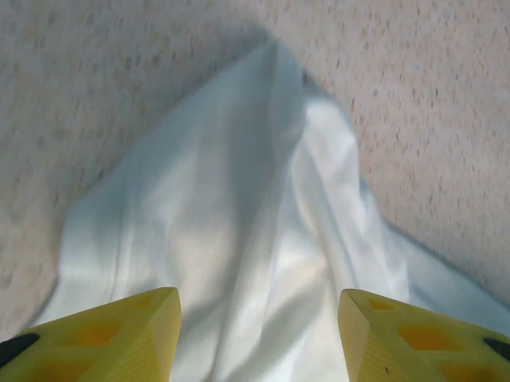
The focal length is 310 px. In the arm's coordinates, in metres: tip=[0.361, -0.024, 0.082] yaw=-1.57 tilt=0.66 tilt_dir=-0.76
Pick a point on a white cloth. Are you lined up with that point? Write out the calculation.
White cloth: pixel (241, 207)
Spot straight below the gripper: (198, 260)
Error right in the image ≈ 0.022 m
Error up in the image ≈ 0.025 m
Image right, in the arm's axes = (cos(yaw), sin(yaw)) = (cos(-1.57), sin(-1.57)) = (0.001, -1.000)
Image up, in the arm's axes = (-sin(yaw), cos(yaw)) = (1.000, 0.001)
Move = error right × image right + error up × image up = 0.022 × (0.001, -1.000) + 0.025 × (1.000, 0.001) = (0.025, -0.022) m
New position = tip + move = (0.361, -0.024) + (0.025, -0.022) = (0.386, -0.046) m
Distance to move = √(0.025² + (-0.022)²) = 0.033 m
Lined up (within 0.02 m)? 0.033 ≥ 0.02, so no
